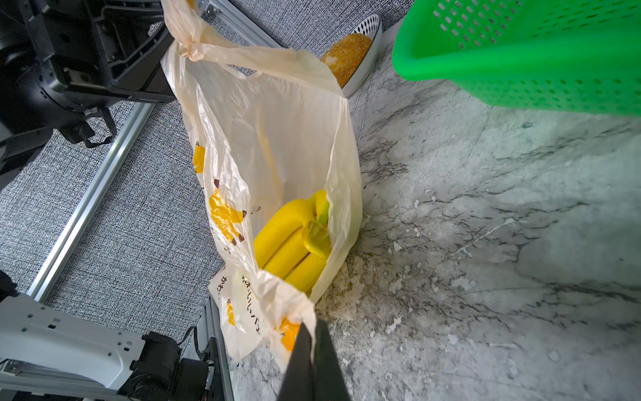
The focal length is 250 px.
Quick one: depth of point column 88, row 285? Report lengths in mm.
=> 638
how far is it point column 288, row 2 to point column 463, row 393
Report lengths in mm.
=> 771
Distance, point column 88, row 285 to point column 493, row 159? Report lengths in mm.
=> 912
